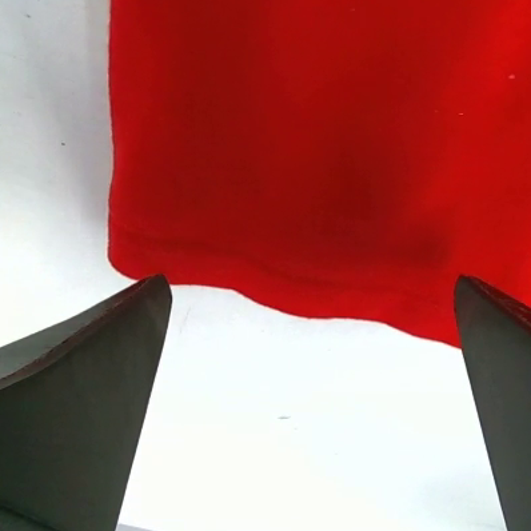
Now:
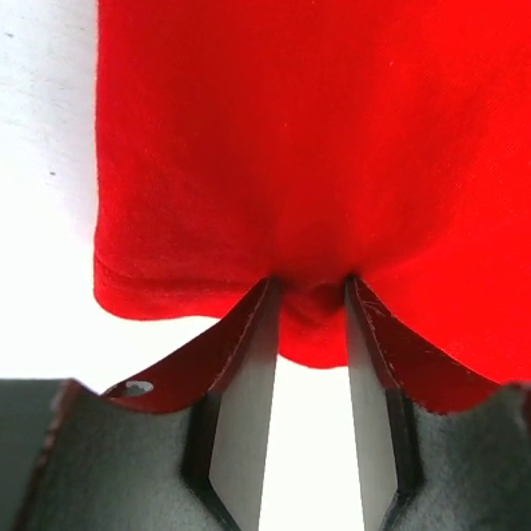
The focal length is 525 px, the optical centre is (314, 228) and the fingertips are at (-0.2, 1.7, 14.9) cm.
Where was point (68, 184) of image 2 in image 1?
[77, 154]
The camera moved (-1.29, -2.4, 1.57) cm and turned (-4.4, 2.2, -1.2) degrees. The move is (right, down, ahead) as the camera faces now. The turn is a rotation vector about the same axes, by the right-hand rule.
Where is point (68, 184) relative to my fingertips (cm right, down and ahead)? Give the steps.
Same point in image 1: (77, 154)
Lens distortion: small
Corrected for the turn = (77, 154) rotated by (4.4, -2.2, 1.2) degrees = (51, 105)
Disparity in y = 105 - 184 = -79 px
Pixels from centre = 105 - 228 = -123 px
Depth = (focal length * move down - pixels from centre * move ahead) / disparity = (525 * (-2.4) - (-123) * 1.57) / (-79) = (-1260 - (-193.11)) / (-79) = -1066.89 / (-79) = 13.5 cm
Right of the camera = (x - centre x) * depth / focal length = (68 - 314) * 13.5 / 525 = -6.3 cm
Down from the camera = (y - centre y) * depth / focal length = (184 - 228) * 13.5 / 525 = -1.1 cm
Offset = (right, down, depth) - fingertips = (-6.3, -1.1, 13.5) - (-0.2, 1.7, 14.9) = (-6.1, -2.8, -1.4) cm
Would closing now pinch that exact spot? no
